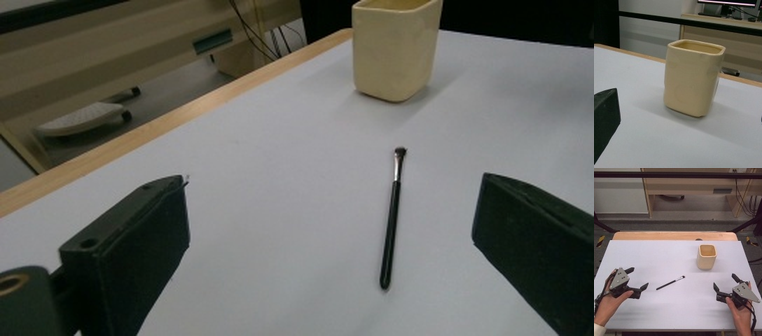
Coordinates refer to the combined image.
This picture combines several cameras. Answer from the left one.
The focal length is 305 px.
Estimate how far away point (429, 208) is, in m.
0.25
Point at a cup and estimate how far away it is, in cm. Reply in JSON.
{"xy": [395, 46], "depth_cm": 33.3}
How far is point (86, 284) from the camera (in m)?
0.06
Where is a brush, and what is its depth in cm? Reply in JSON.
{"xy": [392, 215], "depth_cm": 24.6}
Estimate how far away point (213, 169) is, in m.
0.33
